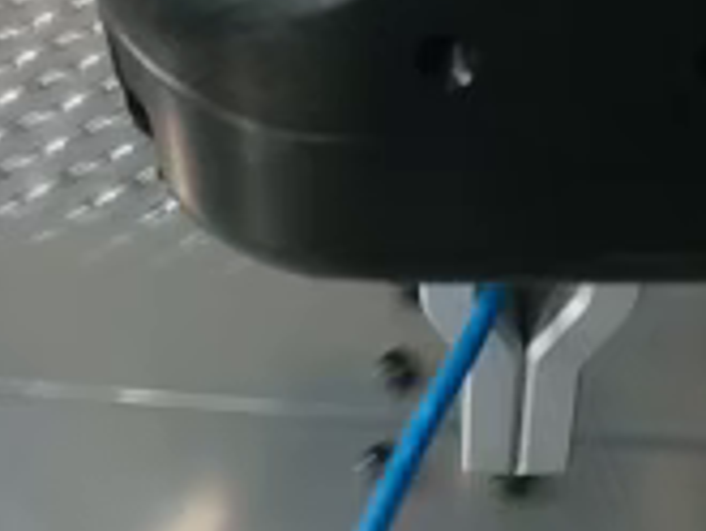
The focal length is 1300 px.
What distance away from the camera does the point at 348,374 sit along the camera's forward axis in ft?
1.09

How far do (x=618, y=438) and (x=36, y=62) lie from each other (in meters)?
0.23

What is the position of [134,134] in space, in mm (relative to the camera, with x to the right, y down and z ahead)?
(-65, -39, 399)

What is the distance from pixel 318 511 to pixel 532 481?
52 millimetres

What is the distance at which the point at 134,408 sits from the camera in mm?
326

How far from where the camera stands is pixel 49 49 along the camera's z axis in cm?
43.2

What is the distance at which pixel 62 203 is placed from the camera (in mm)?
378

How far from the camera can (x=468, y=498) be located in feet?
0.99

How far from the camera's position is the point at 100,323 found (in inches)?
13.63

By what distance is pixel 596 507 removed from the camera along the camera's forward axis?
0.30 metres

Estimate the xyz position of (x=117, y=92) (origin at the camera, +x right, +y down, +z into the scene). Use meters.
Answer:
(-0.072, -0.053, 0.413)

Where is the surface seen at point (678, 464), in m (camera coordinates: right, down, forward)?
(0.079, 0.048, 0.309)

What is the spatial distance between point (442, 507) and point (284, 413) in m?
0.05

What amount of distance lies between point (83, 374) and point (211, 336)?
34mm

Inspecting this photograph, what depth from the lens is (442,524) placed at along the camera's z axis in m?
0.30

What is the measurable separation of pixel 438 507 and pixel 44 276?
130 millimetres

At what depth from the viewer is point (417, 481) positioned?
0.31 m
